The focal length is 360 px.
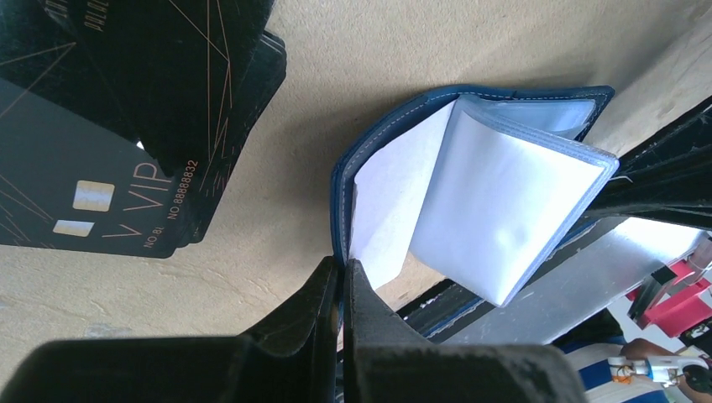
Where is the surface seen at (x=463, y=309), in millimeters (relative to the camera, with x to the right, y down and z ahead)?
(97, 99, 342)

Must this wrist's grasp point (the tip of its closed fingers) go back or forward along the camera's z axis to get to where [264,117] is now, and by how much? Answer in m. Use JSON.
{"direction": "back", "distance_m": 0.028}

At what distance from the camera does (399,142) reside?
0.458 ft

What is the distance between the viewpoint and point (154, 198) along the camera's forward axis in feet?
0.363

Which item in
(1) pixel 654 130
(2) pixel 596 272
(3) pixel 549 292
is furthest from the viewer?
(2) pixel 596 272

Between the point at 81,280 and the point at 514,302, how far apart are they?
0.386m

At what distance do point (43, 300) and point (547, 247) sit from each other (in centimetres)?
20.7

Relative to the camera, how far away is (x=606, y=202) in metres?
0.179

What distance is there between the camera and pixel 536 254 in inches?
6.53

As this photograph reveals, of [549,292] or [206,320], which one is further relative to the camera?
[549,292]

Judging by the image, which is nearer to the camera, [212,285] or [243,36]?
[243,36]

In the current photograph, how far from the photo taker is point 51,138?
0.284ft

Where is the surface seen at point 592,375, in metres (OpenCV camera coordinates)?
(0.548, 0.406, 0.848)

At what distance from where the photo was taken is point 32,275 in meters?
0.125

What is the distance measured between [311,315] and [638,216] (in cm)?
18.6

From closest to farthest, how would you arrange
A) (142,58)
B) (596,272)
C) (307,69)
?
(142,58), (307,69), (596,272)

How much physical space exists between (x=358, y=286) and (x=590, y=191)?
0.335ft

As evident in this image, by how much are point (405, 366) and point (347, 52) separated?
106 mm

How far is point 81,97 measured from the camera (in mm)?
83

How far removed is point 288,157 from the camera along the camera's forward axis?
0.136 metres

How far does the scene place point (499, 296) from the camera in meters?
0.188

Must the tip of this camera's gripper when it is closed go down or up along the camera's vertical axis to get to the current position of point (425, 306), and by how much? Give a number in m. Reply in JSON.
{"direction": "down", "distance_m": 0.061}

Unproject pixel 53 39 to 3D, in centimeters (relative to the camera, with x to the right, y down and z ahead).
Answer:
(-6.4, -3.4, 7.4)

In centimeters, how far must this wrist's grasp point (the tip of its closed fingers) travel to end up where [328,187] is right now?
3.4

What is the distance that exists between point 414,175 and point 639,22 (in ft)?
0.421

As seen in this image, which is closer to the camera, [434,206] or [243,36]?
[243,36]

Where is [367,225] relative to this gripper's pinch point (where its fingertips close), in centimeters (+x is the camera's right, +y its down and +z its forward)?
(1.0, -1.6, 0.3)
